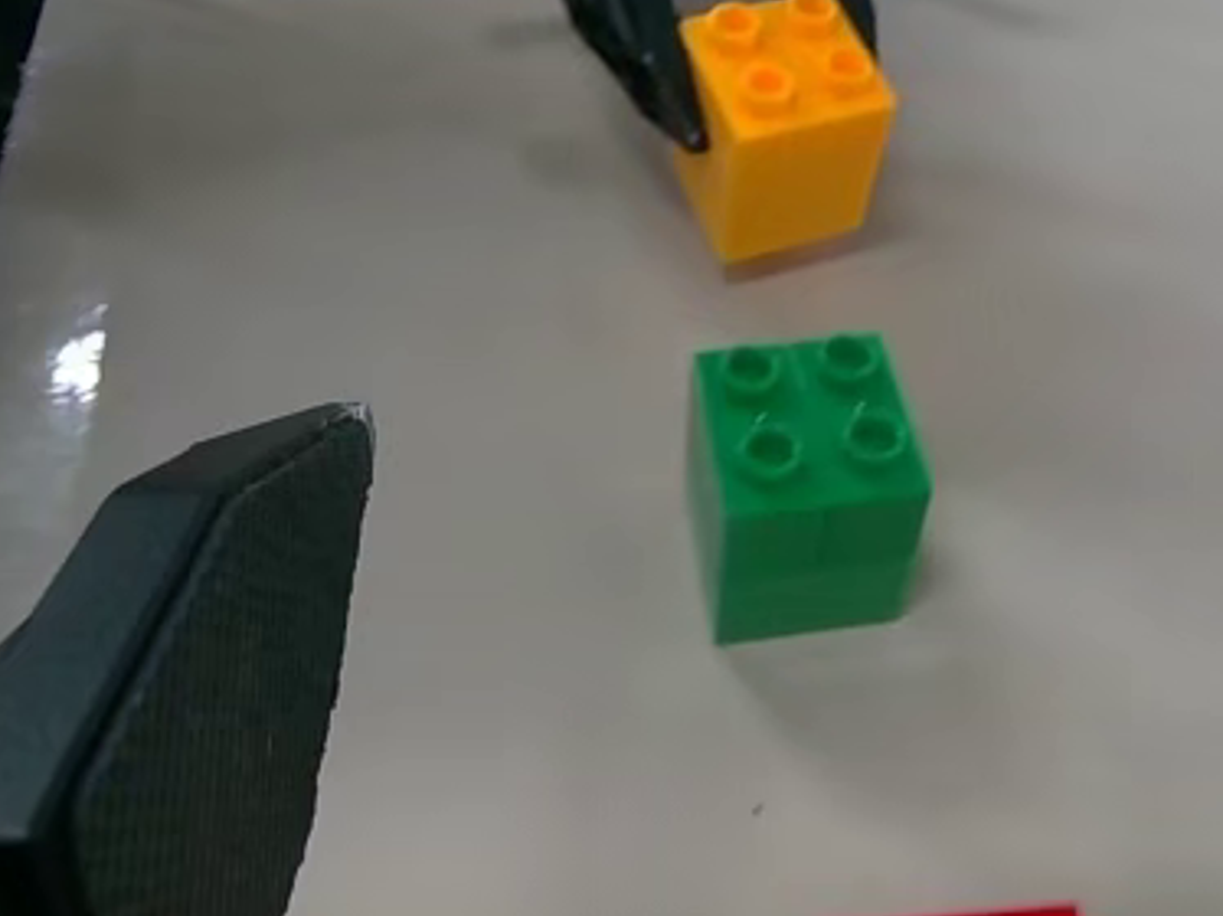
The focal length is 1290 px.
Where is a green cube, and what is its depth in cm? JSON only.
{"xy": [812, 482], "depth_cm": 19.2}
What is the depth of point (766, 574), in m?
0.199
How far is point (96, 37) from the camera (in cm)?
31.7
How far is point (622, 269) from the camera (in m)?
0.269
